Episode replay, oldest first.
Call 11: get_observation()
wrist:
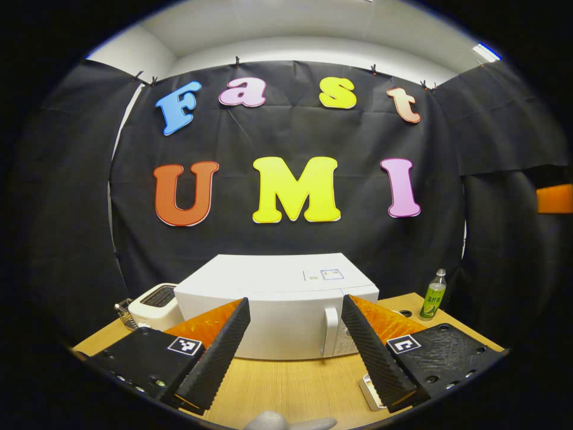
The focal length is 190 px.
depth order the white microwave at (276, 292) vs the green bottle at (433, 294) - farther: green bottle
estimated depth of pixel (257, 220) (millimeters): 695
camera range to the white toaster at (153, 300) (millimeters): 334
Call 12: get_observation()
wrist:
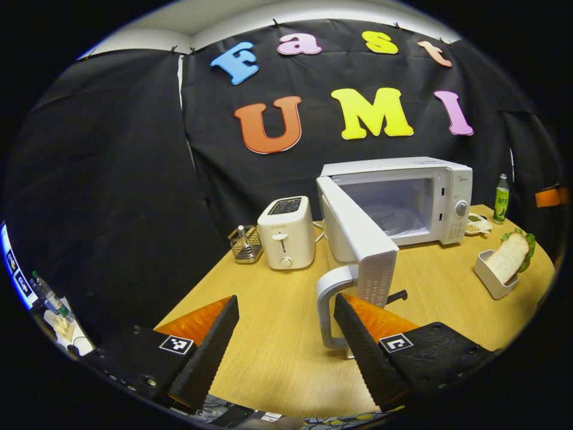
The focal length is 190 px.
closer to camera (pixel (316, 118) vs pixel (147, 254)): pixel (147, 254)
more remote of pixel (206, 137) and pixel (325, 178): pixel (206, 137)
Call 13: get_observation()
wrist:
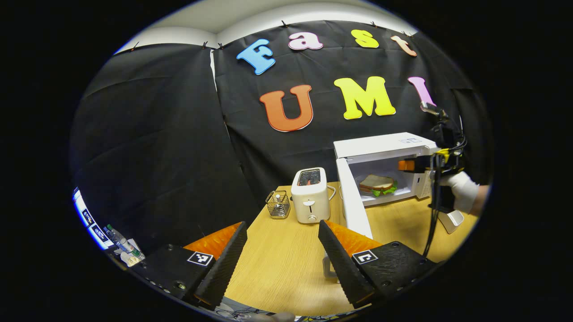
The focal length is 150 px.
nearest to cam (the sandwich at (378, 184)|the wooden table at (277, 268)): wooden table
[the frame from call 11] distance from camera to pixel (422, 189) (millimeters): 683
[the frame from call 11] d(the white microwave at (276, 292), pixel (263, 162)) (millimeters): 560
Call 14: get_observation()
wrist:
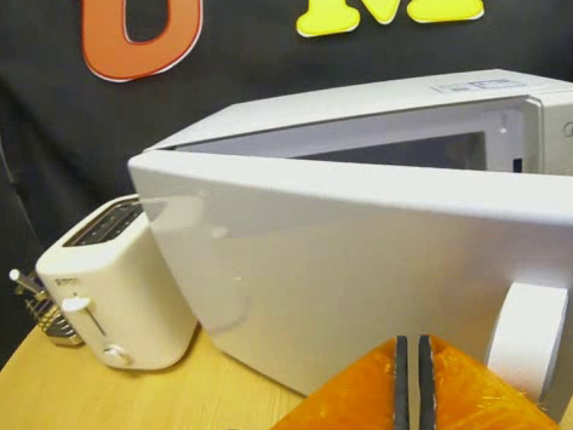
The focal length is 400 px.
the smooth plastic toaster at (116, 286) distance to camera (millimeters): 337
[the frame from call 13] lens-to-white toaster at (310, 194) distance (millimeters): 407
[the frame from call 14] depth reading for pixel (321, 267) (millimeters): 182
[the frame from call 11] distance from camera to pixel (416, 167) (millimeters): 682
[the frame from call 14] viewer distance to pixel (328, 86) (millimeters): 645
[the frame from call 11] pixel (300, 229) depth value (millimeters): 708
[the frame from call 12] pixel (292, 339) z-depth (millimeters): 262
